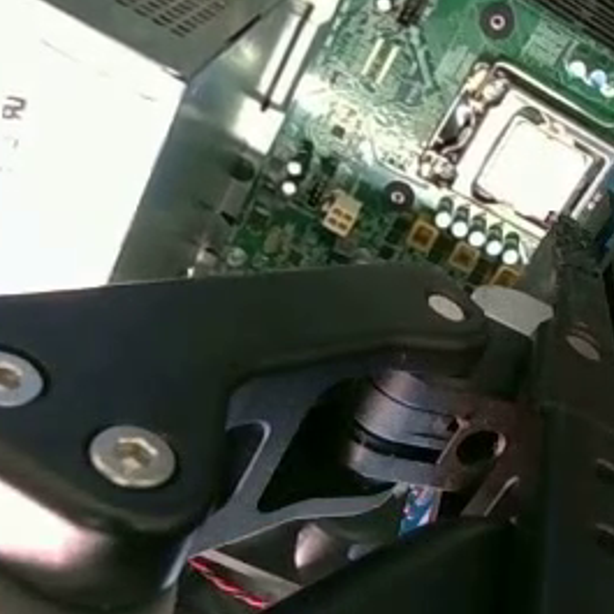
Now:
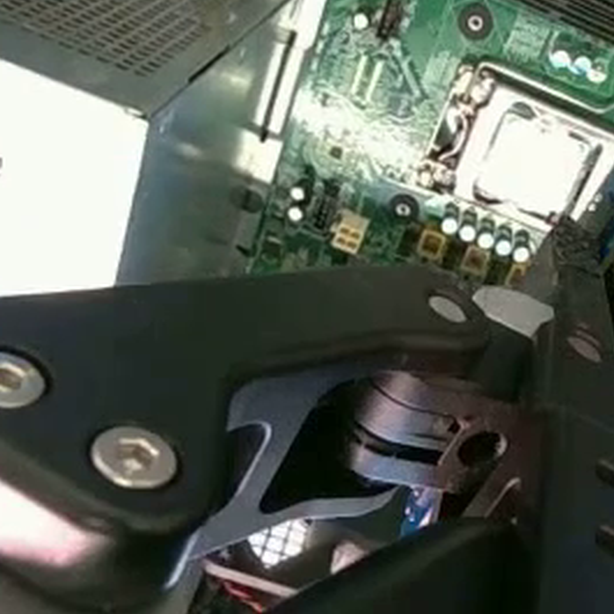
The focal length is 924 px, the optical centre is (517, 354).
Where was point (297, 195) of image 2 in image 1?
[293, 170]
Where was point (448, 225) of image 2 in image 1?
[442, 219]
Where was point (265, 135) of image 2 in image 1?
[266, 105]
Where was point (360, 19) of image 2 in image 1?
[383, 2]
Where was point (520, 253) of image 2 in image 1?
[509, 255]
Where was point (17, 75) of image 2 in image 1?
[55, 18]
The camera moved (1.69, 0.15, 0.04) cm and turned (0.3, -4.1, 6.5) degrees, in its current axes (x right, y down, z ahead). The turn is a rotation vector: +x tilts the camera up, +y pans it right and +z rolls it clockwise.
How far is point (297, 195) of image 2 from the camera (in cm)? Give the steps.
Match in image 1: (293, 170)
Lens distortion: small
Without the rotation = (293, 170) rotated by (-0.3, 4.1, -6.5) degrees = (343, 200)
Disparity in x = 343 - 297 = 46 px
Pixels from centre = 343 - 517 = -174 px
Depth = (focal length * move right - pixels from centre * move ahead) / disparity = (924 * 1.69 - (-174) * 0.04) / 46 = (1561.56 - (-6.96)) / 46 = 1568.52 / 46 = 34.1 cm
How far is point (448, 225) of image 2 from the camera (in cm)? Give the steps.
Match in image 1: (442, 219)
Lens distortion: small
Without the rotation = (442, 219) rotated by (-0.3, 4.1, -6.5) degrees = (494, 230)
Disparity in x = 494 - 448 = 46 px
Pixels from centre = 494 - 517 = -23 px
Depth = (focal length * move right - pixels from centre * move ahead) / disparity = (924 * 1.69 - (-23) * 0.04) / 46 = (1561.56 - (-0.92)) / 46 = 1562.48 / 46 = 34.0 cm
